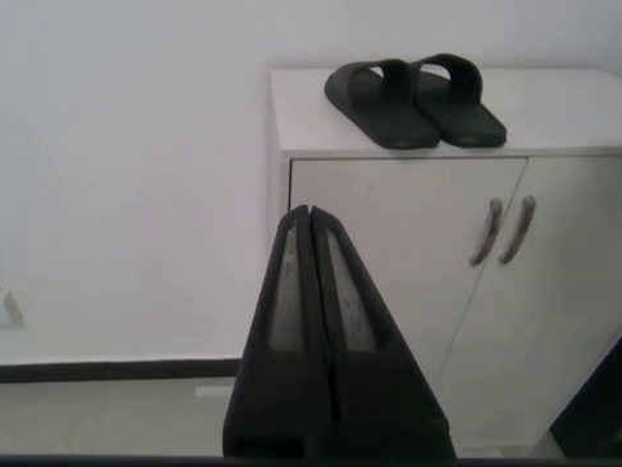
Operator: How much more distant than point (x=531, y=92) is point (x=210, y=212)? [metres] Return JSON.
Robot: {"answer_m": 0.125}
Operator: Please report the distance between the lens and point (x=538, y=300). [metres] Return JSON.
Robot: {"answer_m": 0.496}
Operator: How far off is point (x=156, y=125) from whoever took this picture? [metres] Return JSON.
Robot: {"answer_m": 0.551}
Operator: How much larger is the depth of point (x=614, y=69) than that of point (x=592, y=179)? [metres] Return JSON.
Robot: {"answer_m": 0.212}
